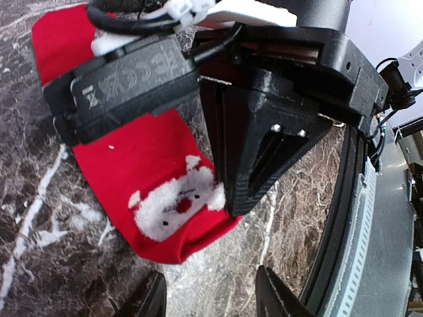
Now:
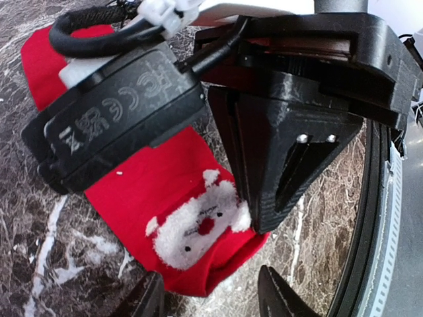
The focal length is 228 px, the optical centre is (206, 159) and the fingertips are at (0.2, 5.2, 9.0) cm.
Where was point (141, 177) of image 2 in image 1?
[130, 154]
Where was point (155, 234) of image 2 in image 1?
[137, 207]
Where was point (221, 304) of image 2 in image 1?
[192, 283]
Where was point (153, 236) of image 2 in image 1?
[135, 209]
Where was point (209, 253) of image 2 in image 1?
[185, 225]
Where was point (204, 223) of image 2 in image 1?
[182, 203]
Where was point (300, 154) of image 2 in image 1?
[274, 147]
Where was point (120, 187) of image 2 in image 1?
[110, 160]
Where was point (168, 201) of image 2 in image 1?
[151, 179]
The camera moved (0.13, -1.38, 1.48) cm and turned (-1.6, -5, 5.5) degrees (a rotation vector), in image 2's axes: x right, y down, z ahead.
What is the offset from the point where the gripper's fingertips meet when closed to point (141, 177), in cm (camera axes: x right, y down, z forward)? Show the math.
Match in image 1: (130, 154)
Lens distortion: small
Without the rotation = (130, 154) rotated by (1.6, 5, -5.5) degrees = (151, 154)
Parallax in y = 154 - 177 = -23 px
Pixels from centre = 154 - 159 = -5 px
Depth = (focal length × move down - pixels from centre × move ahead) / parallax = (228 × (-1.38) - (-5) × 1.48) / (-23) = (-314.64 - (-7.4)) / (-23) = -307.24 / (-23) = 13.4 cm
Right of the camera = (x - centre x) × depth / focal length = (141 - 206) × 13.4 / 228 = -3.8 cm
Down from the camera = (y - centre y) × depth / focal length = (177 - 159) × 13.4 / 228 = 1.1 cm
From the fingertips = (right, down, depth) - fingertips = (-3.8, 1.1, 13.4) - (0.2, 5.2, 9.0) = (-4.0, -4.1, 4.4) cm
Between the fingers? no
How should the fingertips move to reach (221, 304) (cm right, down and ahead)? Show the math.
Match in image 1: (192, 283)
Lens distortion: too large to triangulate
Depth by eye ≈ 12.7 cm
Right of the camera ≈ 1.0 cm
Down from the camera ≈ 9.5 cm
From the fingertips = (right, down, depth) - fingertips = (1.0, 9.5, 12.7) - (0.2, 5.2, 9.0) = (0.8, 4.3, 3.7) cm
Between the fingers? no
